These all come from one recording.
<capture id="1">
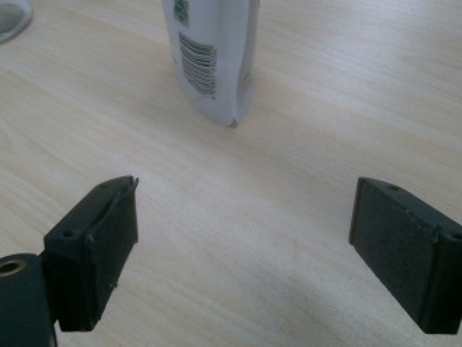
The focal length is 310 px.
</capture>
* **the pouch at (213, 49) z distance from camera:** 0.157 m
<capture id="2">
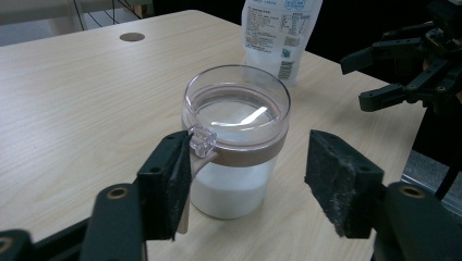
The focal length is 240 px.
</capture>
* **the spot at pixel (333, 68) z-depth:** 0.464 m
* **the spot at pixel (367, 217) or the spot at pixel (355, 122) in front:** The spot at pixel (367, 217)
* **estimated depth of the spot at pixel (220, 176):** 0.170 m
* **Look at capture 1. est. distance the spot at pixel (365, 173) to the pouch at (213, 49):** 0.100 m
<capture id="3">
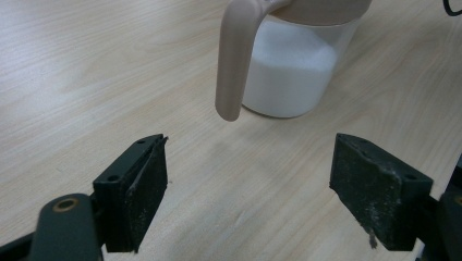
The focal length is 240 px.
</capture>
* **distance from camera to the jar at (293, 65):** 0.143 m
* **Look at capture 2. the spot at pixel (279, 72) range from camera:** 0.362 m
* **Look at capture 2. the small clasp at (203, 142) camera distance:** 0.144 m
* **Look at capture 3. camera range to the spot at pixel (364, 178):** 0.074 m
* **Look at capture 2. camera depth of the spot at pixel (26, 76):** 0.338 m
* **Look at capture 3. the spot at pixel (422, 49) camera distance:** 0.255 m
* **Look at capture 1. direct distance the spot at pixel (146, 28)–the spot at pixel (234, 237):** 0.193 m
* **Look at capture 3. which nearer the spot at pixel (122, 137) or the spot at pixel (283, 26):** The spot at pixel (283, 26)
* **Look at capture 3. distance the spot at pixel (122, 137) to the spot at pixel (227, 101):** 0.078 m
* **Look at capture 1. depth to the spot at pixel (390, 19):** 0.239 m
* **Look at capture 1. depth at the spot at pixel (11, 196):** 0.167 m
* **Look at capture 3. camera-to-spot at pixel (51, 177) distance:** 0.138 m
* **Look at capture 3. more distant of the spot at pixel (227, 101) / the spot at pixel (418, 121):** The spot at pixel (418, 121)
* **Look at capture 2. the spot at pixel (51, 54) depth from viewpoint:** 0.397 m
